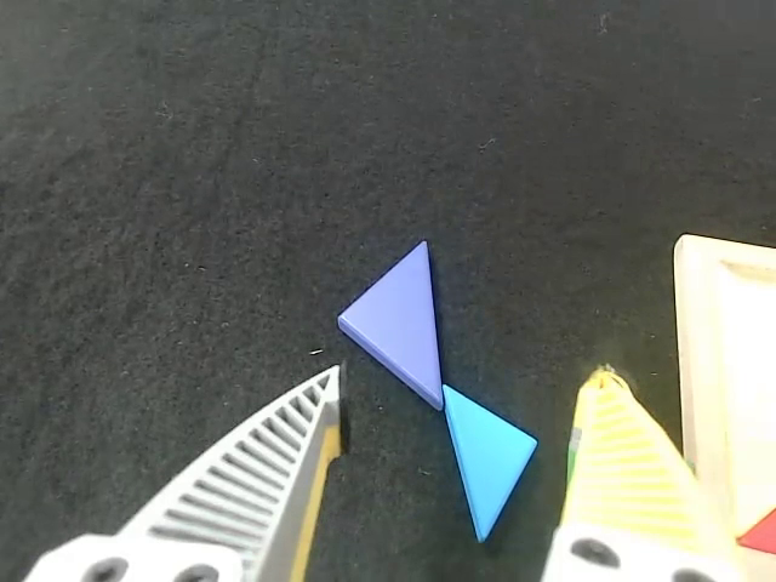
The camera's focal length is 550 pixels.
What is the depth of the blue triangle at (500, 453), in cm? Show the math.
Real size ~ 2.5 cm
Edge pixels: (457, 465), (536, 444)
Size in the image = sqrt((536 - 457)**2 + (465 - 444)**2) = 82 px
Distance = focal length * real size / size in the image = 550 * 2.5 / 82 = 16.8 cm
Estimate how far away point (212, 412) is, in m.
0.19
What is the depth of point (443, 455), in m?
0.18
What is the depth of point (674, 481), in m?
0.09
